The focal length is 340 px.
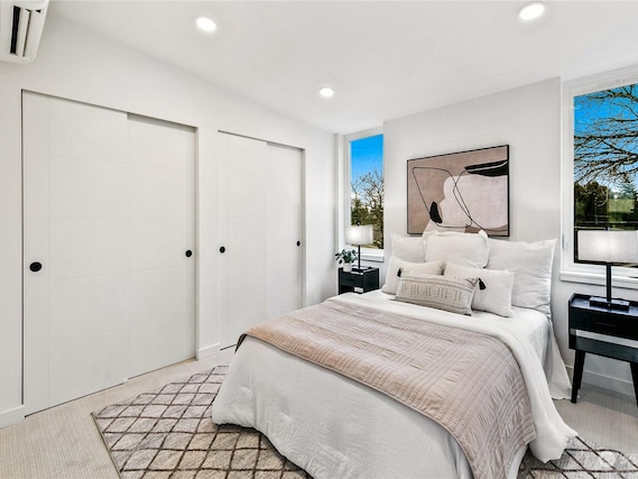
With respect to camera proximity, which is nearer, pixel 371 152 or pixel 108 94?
pixel 108 94

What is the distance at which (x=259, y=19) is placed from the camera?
2.12 m

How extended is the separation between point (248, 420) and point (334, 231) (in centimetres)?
279

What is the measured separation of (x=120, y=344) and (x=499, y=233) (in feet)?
10.8

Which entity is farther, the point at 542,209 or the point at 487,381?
the point at 542,209

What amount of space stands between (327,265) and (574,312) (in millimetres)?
2634

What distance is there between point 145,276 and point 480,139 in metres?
3.20

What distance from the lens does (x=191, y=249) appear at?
3019 mm

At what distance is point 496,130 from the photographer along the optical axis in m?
3.04

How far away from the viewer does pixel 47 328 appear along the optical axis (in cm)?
225

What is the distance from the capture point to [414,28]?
215cm

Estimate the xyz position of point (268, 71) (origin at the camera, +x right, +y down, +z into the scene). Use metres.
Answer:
(-0.41, -1.39, 2.78)

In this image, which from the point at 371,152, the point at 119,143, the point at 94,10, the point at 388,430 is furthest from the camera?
the point at 371,152

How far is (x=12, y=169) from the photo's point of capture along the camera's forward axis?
206 centimetres

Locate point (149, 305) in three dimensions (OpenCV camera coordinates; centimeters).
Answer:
(-139, 54, 278)

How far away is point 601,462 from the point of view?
5.66 feet

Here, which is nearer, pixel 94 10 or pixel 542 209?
pixel 94 10

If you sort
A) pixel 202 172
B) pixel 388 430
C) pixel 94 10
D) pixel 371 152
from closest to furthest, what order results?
pixel 388 430 < pixel 94 10 < pixel 202 172 < pixel 371 152

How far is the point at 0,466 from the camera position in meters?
1.75

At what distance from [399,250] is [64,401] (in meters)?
2.90

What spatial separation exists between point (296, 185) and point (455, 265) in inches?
81.3

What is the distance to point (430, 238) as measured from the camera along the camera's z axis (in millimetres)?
3079

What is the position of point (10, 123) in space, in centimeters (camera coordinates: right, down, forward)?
(-186, -70, 205)
